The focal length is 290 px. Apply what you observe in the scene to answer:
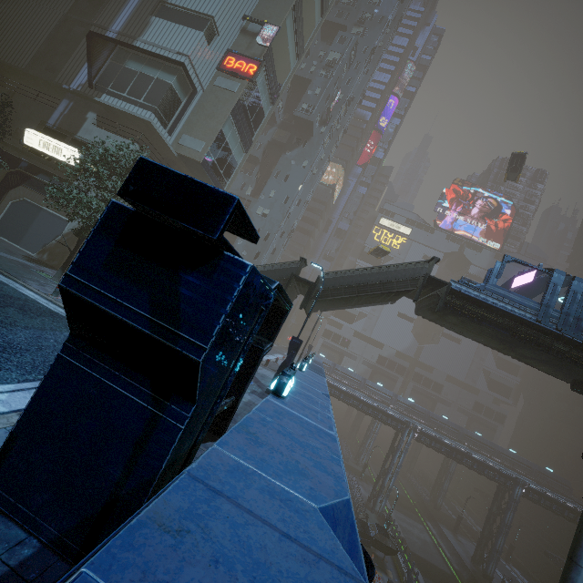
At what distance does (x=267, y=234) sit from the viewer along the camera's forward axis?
4028 centimetres

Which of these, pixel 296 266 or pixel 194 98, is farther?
pixel 194 98

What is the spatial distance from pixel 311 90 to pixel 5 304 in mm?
43765

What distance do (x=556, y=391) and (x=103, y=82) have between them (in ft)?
336

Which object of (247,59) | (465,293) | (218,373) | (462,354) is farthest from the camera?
(462,354)

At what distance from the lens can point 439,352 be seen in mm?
76562

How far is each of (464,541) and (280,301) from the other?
55199 mm

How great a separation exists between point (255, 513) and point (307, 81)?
166ft

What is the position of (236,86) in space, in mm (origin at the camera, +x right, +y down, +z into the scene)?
(-4579, -16991, 24219)

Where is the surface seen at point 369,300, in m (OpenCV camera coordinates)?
(4.98, 0.55, 18.62)

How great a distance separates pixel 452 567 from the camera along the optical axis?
3444 centimetres

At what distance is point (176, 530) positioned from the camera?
133 centimetres

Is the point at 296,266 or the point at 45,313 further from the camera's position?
the point at 296,266

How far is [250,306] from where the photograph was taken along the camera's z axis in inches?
131

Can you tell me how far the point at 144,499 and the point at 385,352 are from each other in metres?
80.8

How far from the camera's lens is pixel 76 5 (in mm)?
23688

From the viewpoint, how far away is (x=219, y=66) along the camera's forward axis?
24688 millimetres

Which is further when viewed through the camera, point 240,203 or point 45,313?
point 45,313

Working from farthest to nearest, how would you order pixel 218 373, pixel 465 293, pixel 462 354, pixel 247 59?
pixel 462 354
pixel 247 59
pixel 465 293
pixel 218 373

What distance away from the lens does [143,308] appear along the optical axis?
2828 millimetres

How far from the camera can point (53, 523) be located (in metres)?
2.98

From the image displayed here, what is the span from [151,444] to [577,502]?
2492 inches

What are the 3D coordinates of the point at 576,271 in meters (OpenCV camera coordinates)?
(77.33, -5.32, 79.19)
